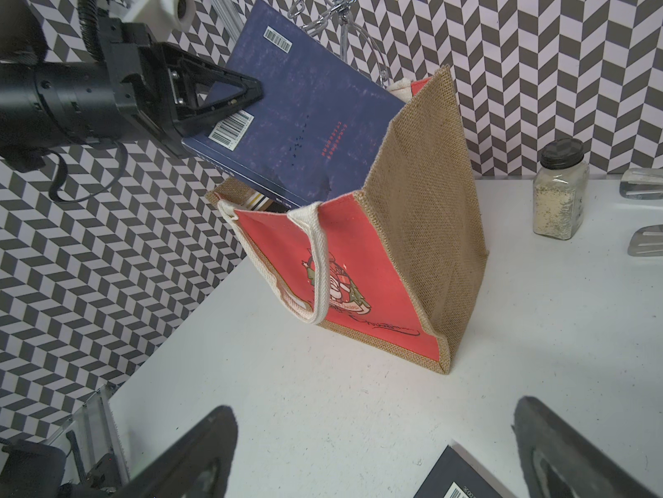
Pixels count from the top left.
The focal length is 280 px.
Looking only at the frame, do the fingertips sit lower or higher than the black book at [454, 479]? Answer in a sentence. The fingertips are higher in the frame.
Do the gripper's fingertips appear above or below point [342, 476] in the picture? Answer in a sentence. In the picture, the gripper's fingertips are above point [342, 476].
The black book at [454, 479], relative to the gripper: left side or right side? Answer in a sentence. Relative to the gripper, the black book at [454, 479] is on the right.
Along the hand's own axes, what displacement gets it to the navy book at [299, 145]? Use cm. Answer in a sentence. The hand-frame displacement from the fingertips to the navy book at [299, 145] is 5.1 centimetres to the left, 5.5 centimetres up and 23.0 centimetres forward.
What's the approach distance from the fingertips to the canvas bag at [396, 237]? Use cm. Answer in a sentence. For the fingertips to be even with the canvas bag at [396, 237], the arm must advance 14.3 centimetres.
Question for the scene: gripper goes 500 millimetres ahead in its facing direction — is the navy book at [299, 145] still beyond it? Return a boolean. false
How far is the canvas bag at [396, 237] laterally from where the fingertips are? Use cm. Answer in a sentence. The left/right displacement of the canvas bag at [396, 237] relative to the tool tip is 3.6 centimetres to the right.
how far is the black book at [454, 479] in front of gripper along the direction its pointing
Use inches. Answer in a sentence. The approach depth from the fingertips to the black book at [454, 479] is about 3.1 inches.
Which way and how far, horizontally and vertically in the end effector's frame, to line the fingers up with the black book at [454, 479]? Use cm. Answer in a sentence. The sideways and vertical offset from the gripper's axis to the black book at [454, 479] is 9.4 centimetres to the right and 19.5 centimetres down.
